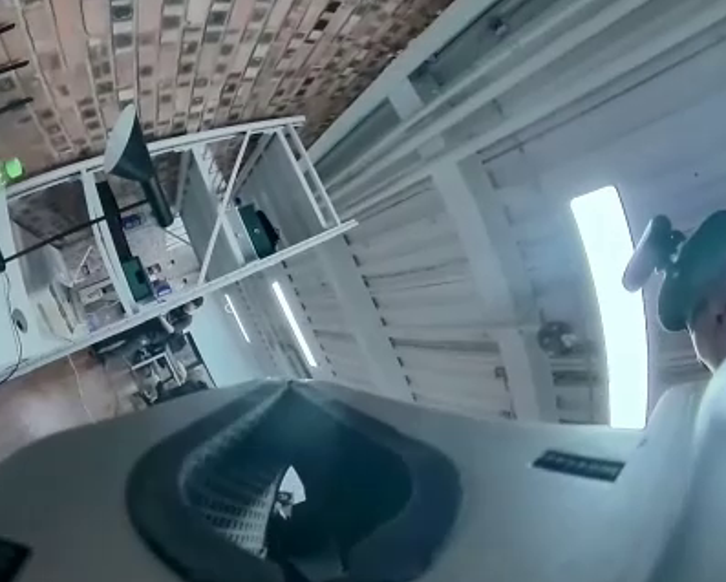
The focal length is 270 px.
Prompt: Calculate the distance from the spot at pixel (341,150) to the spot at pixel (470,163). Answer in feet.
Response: About 4.4 ft

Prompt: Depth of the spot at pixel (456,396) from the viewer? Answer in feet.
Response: About 10.1 ft

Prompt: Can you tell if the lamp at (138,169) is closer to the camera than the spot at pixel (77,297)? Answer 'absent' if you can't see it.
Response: Yes

